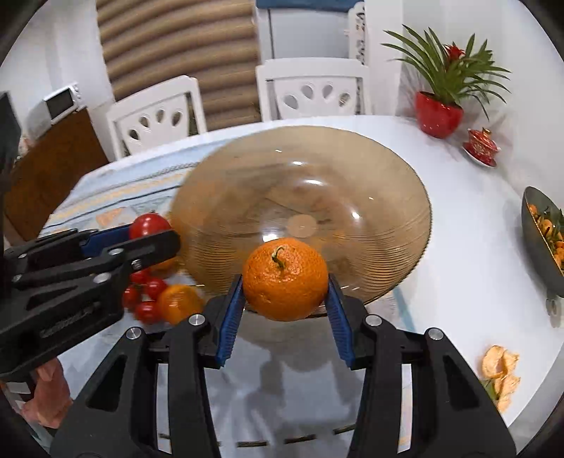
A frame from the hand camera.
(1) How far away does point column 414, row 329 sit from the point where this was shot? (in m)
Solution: 0.177 meters
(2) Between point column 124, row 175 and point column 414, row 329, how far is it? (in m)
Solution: 0.629 meters
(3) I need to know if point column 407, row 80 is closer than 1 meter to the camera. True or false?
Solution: true
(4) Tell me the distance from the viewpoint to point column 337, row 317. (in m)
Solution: 0.085 meters
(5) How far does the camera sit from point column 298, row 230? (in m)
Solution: 0.267 meters
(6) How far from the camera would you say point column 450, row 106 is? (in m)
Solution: 0.381 meters
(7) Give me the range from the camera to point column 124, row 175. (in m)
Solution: 0.426 meters
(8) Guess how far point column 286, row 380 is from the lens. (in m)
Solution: 0.154 meters
